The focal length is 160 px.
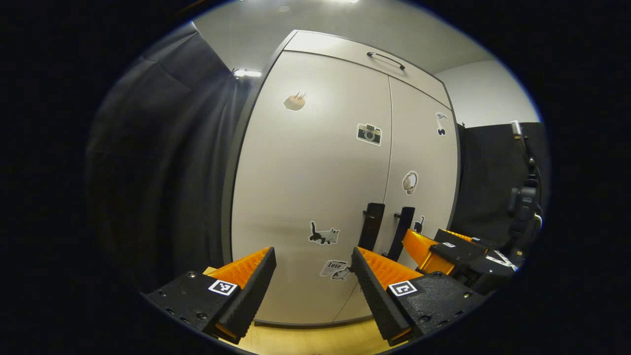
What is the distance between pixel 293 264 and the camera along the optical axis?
231 millimetres

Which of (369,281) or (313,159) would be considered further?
(313,159)

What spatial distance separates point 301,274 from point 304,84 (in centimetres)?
38.9

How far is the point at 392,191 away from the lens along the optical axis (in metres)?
0.261

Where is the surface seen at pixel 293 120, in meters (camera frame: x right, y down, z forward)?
(-0.037, -0.107, 0.231)

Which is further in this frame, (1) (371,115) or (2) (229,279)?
(1) (371,115)

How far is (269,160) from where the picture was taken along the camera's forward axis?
0.224m

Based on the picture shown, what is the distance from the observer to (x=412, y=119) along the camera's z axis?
27.6 cm

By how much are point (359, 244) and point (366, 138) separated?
0.654 feet

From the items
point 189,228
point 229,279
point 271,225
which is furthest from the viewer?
point 189,228

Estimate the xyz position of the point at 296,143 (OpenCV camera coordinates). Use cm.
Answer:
(-3.0, -6.2, 23.2)

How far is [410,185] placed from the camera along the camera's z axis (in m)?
0.269

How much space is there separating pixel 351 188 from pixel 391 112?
0.648ft

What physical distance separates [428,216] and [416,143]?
0.183 metres

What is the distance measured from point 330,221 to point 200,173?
55.9 cm

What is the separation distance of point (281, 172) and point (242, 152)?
7.0cm

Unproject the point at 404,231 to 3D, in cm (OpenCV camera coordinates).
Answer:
(15.6, 10.4, 23.3)

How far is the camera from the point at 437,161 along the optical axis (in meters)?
0.284

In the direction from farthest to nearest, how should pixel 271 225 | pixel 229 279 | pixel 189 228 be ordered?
1. pixel 189 228
2. pixel 271 225
3. pixel 229 279

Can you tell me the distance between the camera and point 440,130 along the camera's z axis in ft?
0.958

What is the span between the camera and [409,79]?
0.288 m

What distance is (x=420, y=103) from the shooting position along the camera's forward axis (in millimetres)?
285

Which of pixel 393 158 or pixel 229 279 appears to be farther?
pixel 393 158
